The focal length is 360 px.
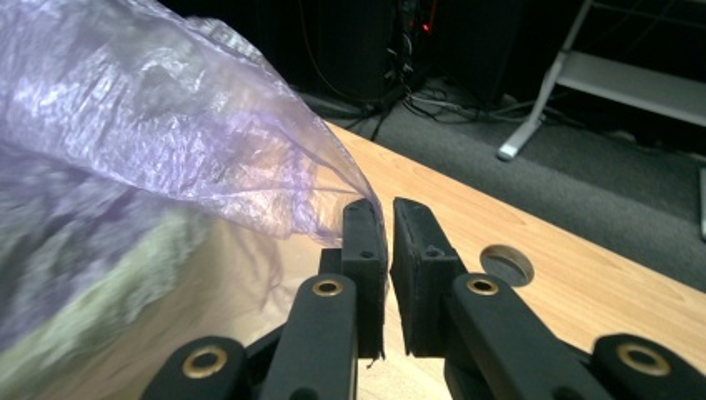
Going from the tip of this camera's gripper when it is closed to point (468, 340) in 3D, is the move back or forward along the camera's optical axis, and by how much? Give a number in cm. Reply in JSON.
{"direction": "back", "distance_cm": 5.1}

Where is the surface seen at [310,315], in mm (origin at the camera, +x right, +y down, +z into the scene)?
(-7, 20, 62)

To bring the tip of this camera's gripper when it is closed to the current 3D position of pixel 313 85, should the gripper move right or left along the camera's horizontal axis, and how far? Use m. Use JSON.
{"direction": "left", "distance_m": 0.181}

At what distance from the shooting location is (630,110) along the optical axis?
5.494 ft

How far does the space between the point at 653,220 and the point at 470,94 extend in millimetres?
900

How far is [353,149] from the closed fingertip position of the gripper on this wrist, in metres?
0.35

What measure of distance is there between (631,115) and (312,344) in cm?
213.3

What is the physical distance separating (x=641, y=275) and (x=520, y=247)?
0.11 m

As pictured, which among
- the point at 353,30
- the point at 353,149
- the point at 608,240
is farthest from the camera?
the point at 353,30

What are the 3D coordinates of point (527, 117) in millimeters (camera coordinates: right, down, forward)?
(869, -410, 1794)

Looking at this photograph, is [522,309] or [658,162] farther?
[658,162]

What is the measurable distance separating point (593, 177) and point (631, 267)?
4.582 feet

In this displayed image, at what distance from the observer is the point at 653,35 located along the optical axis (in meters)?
1.45

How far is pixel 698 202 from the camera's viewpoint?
143.2 centimetres

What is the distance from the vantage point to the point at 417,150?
5.190 feet

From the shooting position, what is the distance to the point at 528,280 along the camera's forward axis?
326 mm

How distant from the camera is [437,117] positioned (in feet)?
5.92

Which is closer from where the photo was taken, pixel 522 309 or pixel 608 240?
pixel 522 309

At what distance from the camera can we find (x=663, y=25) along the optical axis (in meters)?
1.42

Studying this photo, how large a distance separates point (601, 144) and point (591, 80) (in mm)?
344

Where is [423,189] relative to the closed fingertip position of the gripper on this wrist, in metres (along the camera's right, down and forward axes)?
(0.072, -0.019, 0.298)

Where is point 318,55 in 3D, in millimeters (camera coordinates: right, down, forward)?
(-141, -609, 1529)

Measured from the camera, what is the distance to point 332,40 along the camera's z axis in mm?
1479

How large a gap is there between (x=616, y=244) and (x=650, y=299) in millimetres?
1132

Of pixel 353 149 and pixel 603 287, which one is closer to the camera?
pixel 603 287

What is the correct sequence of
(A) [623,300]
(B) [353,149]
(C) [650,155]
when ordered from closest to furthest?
(A) [623,300]
(B) [353,149]
(C) [650,155]

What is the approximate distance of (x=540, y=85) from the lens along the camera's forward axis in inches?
67.15
